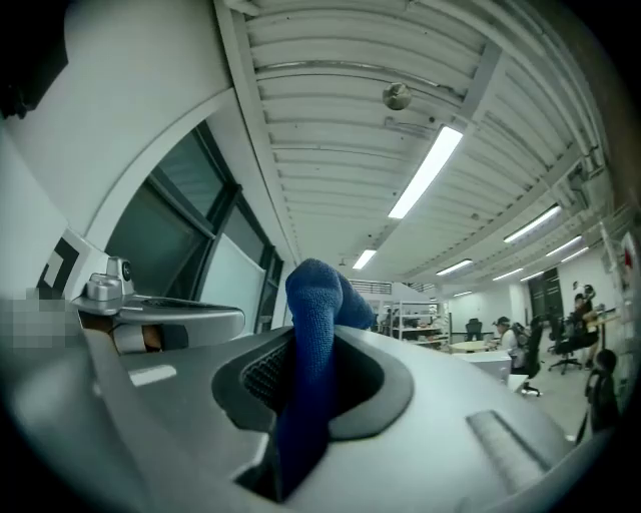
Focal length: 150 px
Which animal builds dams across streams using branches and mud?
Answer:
The beaver
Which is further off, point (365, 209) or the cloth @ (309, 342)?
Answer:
Point (365, 209)
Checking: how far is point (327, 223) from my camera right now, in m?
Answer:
2.56 meters
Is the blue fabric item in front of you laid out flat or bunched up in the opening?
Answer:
It is bunched up and sticking up out of the opening.
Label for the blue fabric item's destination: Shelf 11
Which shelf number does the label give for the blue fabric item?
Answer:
The label gives shelf number 11.
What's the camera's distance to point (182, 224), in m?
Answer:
0.95 meters
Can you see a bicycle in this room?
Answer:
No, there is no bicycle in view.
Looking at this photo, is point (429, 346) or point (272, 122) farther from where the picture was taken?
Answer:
Point (429, 346)
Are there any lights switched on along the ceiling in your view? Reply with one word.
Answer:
Yes
